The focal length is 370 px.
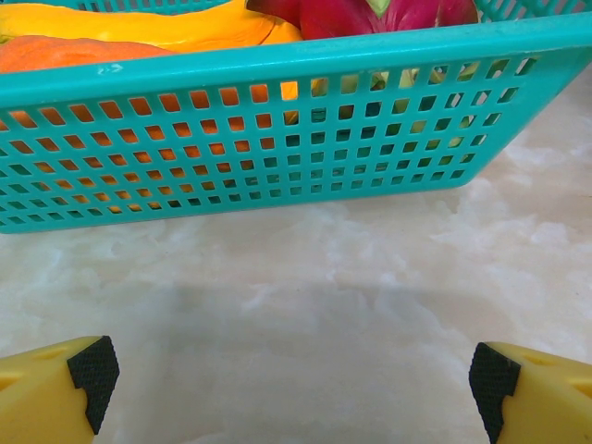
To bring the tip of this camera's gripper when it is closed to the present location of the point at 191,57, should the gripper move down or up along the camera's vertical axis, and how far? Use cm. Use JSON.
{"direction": "up", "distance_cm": 8.4}

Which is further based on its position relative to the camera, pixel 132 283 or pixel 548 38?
pixel 132 283

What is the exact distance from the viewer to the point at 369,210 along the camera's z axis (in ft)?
0.67

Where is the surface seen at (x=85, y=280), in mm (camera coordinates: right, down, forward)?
(-106, 29, 188)

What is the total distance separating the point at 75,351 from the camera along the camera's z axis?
81 millimetres

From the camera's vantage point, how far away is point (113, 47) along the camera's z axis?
6.25 inches

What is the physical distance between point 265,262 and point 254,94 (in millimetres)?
88

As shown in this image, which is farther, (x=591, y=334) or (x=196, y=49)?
(x=196, y=49)

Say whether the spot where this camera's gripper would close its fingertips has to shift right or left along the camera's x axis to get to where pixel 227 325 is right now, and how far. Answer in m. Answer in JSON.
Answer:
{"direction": "left", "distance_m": 0.030}

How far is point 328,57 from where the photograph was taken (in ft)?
0.35

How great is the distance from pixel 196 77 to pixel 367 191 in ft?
0.39

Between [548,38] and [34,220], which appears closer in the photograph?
[548,38]

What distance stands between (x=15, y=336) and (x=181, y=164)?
0.12 metres

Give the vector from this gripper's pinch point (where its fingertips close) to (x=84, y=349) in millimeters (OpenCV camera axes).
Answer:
(-48, -6, -11)

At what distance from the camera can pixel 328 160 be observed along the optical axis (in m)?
0.17

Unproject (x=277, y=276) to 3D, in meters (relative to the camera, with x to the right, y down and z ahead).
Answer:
(-0.006, 0.025, 0.182)

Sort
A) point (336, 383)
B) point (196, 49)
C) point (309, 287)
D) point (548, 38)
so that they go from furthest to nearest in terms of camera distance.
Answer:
point (196, 49) → point (309, 287) → point (336, 383) → point (548, 38)

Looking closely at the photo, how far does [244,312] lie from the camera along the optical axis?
171 millimetres

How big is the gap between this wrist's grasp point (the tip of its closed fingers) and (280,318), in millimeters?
74

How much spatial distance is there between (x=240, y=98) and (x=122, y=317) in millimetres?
118

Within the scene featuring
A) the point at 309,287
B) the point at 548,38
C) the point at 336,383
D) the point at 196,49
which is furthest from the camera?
the point at 196,49

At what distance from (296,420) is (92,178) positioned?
0.14 metres

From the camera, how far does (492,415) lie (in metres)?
0.09

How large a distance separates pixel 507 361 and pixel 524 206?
0.15 m

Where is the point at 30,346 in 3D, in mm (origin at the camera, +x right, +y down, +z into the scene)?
(-120, 56, 167)

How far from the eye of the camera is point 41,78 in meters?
0.11

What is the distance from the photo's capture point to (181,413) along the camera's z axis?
0.14m
